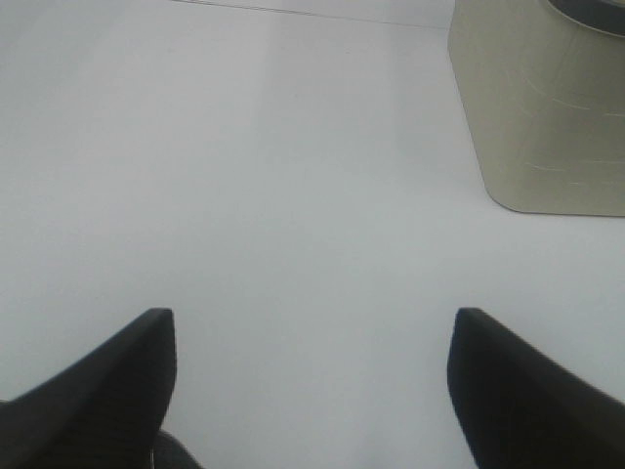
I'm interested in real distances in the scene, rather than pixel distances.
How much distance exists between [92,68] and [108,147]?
5.59 inches

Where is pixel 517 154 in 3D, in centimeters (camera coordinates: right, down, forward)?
(15.3, -4.7, 36.8)

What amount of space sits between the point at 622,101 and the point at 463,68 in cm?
21.8

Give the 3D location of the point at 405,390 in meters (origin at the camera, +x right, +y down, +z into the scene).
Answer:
(0.058, 0.108, 0.307)

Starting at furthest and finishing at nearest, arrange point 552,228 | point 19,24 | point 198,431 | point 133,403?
point 19,24 > point 552,228 > point 198,431 > point 133,403

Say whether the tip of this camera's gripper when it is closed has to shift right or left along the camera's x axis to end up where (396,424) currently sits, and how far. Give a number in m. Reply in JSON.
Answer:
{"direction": "right", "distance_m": 0.050}

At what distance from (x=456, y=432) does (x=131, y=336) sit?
0.250 m

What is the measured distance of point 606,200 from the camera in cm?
38.7

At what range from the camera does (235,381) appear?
30.9 centimetres

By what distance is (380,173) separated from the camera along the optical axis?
17.32 inches

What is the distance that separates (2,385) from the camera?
0.998 feet

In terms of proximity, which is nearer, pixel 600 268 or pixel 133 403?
pixel 133 403

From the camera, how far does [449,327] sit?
0.338 metres

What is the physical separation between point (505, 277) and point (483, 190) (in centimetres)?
9.3

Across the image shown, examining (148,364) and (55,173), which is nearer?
(148,364)

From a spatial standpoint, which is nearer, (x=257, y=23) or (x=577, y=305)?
(x=577, y=305)

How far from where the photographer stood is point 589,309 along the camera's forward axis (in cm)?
35.0

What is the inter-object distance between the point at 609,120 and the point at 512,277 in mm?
125

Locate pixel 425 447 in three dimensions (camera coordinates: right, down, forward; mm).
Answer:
(65, 133, 285)

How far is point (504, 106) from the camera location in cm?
37.4

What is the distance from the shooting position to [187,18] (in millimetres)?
626

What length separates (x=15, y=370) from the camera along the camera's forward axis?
31.1cm

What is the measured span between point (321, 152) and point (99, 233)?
8.00 inches

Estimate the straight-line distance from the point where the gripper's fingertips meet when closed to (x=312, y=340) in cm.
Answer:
21.4

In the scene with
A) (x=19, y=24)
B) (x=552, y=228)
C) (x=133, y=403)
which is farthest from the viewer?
(x=19, y=24)

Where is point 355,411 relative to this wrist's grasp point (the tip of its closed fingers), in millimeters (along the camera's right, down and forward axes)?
(26, 87, 178)

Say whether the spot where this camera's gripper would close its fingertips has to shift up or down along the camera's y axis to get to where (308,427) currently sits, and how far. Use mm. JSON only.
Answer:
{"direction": "down", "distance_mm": 93}
